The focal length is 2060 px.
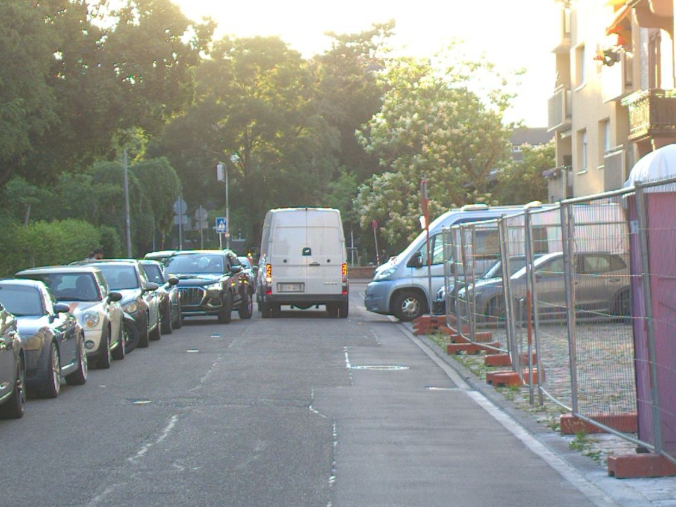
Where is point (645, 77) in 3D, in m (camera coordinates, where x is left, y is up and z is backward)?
(-8.41, 4.79, -56.33)

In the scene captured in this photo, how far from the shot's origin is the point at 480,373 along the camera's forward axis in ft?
88.4

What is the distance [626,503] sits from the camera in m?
13.0

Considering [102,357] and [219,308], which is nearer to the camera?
[102,357]

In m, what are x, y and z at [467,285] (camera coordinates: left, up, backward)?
(-2.40, -0.58, -38.31)

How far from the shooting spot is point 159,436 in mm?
17439

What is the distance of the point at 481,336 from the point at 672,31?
20.8 meters

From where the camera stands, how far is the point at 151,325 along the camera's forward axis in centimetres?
3260

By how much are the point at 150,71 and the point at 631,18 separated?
14.8 m

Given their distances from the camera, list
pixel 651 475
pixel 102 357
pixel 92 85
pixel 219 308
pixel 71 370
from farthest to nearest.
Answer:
1. pixel 92 85
2. pixel 219 308
3. pixel 102 357
4. pixel 71 370
5. pixel 651 475

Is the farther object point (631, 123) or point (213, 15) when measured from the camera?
point (631, 123)

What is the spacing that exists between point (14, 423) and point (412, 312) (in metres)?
27.3

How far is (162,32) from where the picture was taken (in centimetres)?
5452

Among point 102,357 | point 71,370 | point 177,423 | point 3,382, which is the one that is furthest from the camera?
point 102,357

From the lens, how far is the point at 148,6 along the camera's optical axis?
57531 mm

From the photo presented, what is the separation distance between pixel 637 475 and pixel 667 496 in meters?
0.81

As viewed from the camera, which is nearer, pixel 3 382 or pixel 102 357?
pixel 3 382

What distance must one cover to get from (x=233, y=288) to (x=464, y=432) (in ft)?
85.2

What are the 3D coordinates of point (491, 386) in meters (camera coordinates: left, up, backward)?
(-1.84, -1.59, -24.69)

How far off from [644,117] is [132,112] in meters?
15.4

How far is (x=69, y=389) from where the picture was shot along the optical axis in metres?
22.6

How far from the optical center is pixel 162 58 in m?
54.4

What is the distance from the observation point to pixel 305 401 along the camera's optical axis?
22.0 meters
